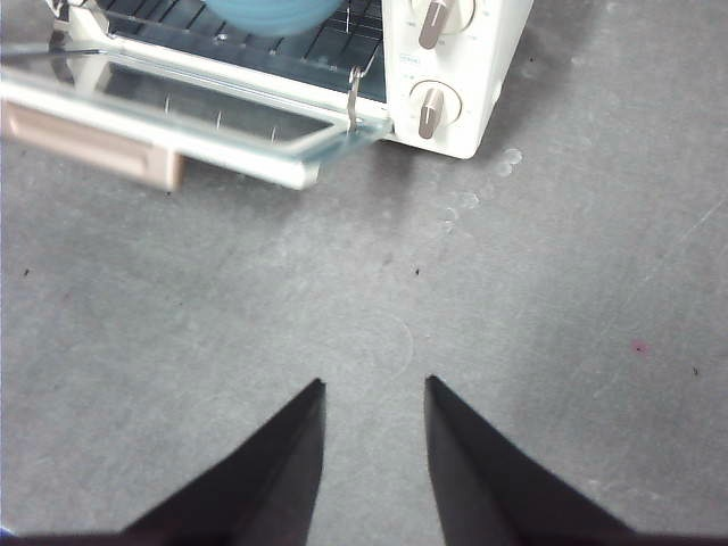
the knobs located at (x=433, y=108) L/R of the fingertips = right
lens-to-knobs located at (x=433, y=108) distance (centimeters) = 33.5
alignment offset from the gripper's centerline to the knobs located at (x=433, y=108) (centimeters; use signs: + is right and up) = 3.9, 5.0
